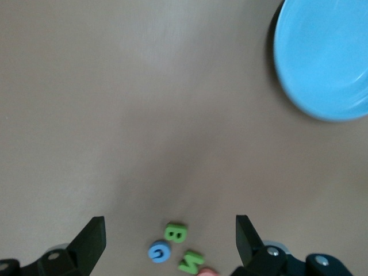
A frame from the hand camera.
(1) Horizontally speaking, is the blue plate at pixel column 324, row 57 right of the tool tip?
Solution: Yes.
(2) how far forward must the claw go to be level with the blue plate at pixel column 324, row 57
Use cm. Digits only.
Solution: 14.2
